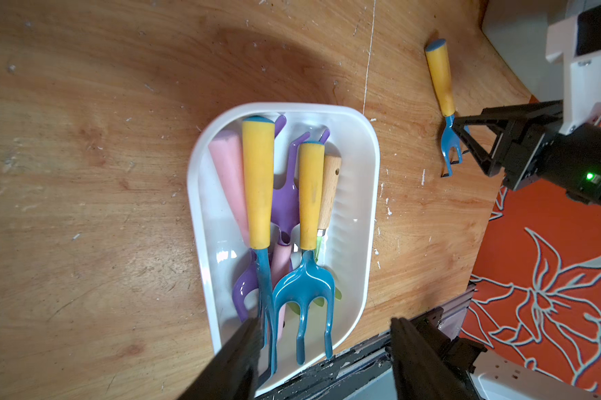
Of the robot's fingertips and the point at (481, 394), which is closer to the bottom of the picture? The point at (481, 394).
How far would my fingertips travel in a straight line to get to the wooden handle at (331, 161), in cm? 17.2cm.
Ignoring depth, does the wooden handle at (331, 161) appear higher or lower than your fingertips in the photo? Higher.
